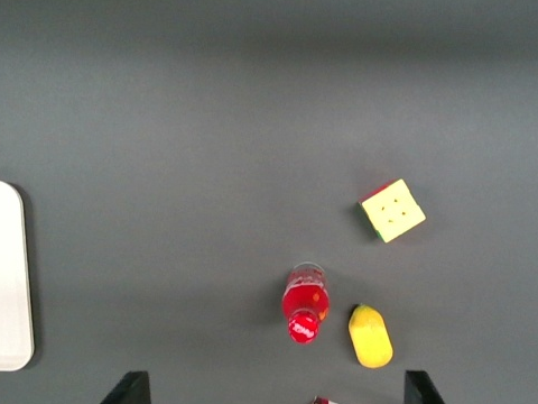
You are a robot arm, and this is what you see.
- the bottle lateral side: Right.
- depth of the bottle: 44.7 centimeters.
